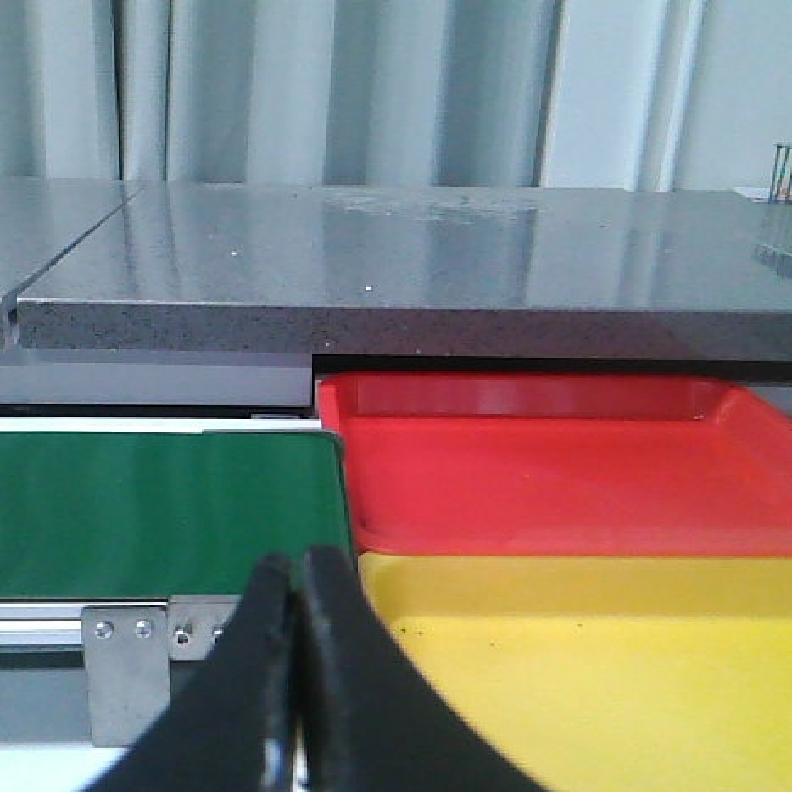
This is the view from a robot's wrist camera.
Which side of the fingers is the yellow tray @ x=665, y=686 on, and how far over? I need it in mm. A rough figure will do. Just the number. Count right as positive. 163
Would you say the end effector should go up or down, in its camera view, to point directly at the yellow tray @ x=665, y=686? down
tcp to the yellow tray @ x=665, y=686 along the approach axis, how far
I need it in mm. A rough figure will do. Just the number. 211
